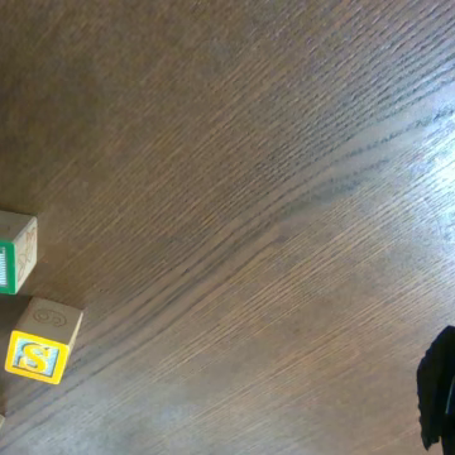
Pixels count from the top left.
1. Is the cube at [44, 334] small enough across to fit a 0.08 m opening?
Yes.
